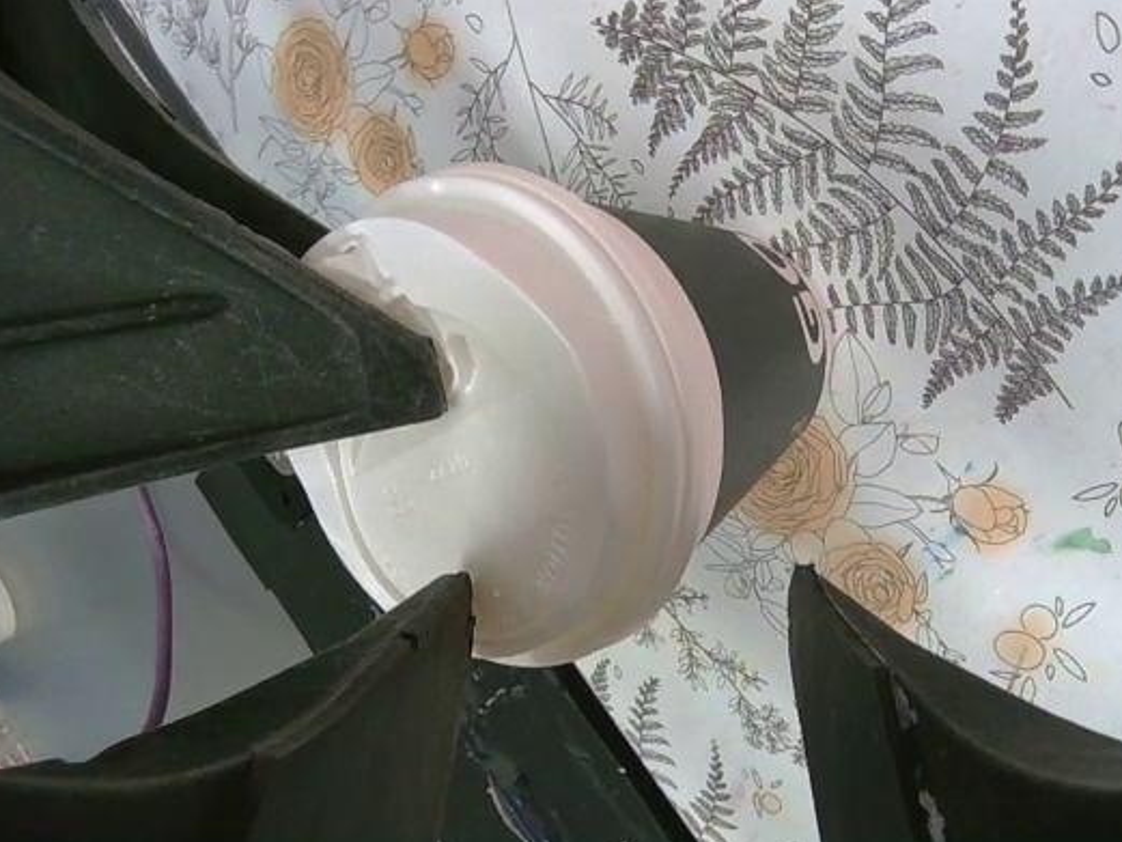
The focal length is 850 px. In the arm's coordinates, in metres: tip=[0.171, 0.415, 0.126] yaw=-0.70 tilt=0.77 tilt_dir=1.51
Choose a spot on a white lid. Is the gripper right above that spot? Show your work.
White lid: pixel (543, 487)
Where the gripper would land: (630, 594)
Error right in the image ≈ -0.010 m
Error up in the image ≈ 0.021 m
Image right, in the arm's axes = (cos(yaw), sin(yaw)) = (cos(-0.70), sin(-0.70)) = (0.765, -0.644)
Image up, in the arm's axes = (-sin(yaw), cos(yaw)) = (0.644, 0.765)
Move = error right × image right + error up × image up = -0.010 × (0.765, -0.644) + 0.021 × (0.644, 0.765) = (0.006, 0.023) m
Target = tip + move = (0.171, 0.415) + (0.006, 0.023) = (0.177, 0.438) m
Distance to move = √(0.006² + 0.023²) = 0.024 m
Lined up (within 0.02 m)? 0.024 ≥ 0.02, so no
